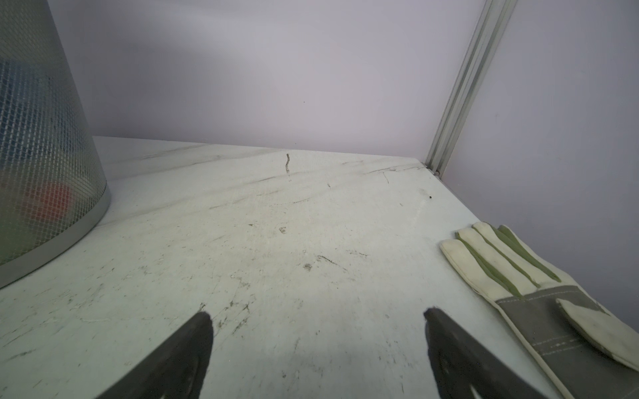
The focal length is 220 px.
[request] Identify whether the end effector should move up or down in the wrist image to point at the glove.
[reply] down
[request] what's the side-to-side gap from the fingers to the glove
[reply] 0.217 m right
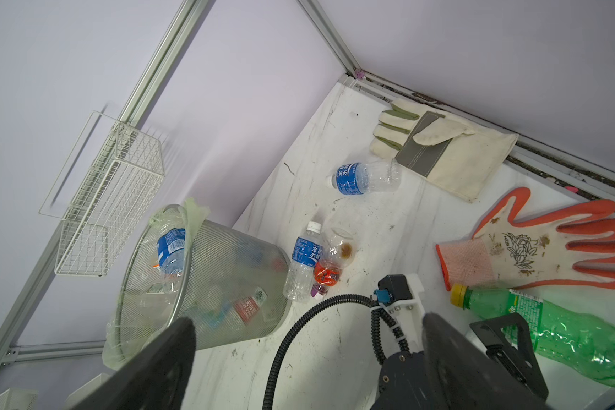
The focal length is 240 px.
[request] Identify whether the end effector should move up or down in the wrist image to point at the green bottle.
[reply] down
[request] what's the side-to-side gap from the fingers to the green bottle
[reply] 0.293 m right
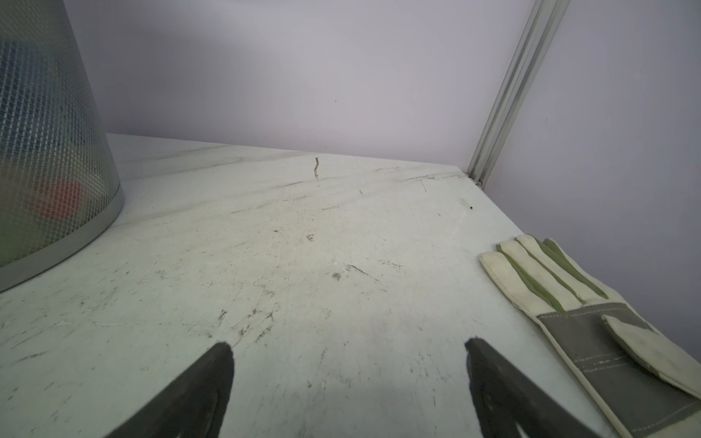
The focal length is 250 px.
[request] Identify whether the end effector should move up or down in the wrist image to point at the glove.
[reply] down
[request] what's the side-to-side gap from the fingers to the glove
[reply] 0.216 m right
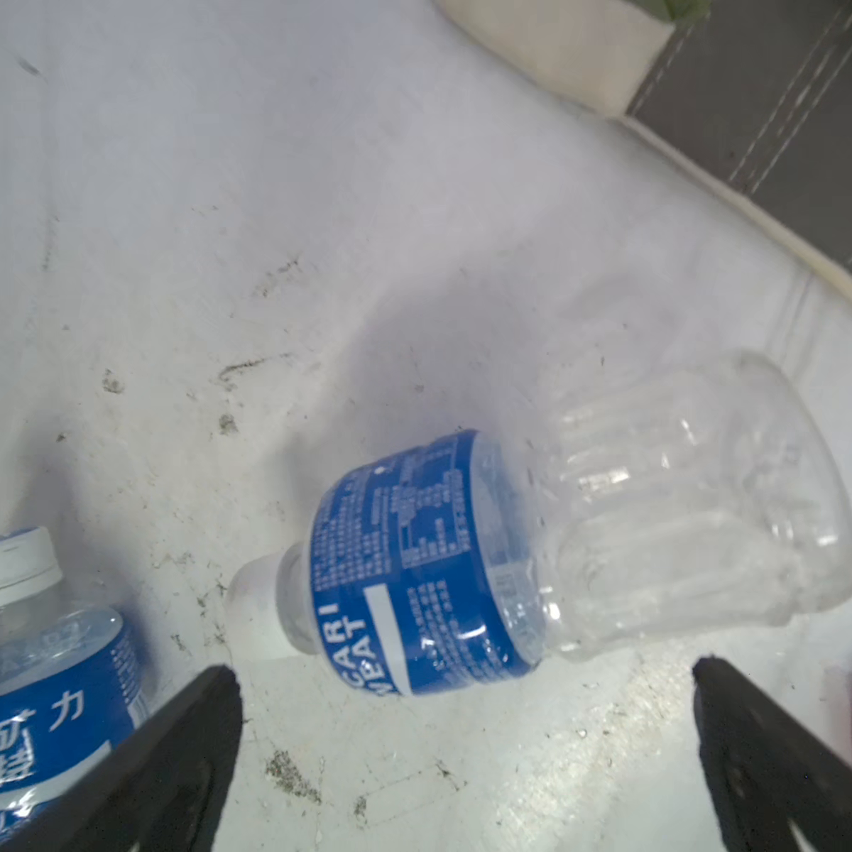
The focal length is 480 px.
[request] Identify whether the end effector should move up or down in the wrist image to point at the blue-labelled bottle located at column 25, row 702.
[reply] down
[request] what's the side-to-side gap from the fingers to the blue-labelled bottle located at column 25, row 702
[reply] 0.145 m left
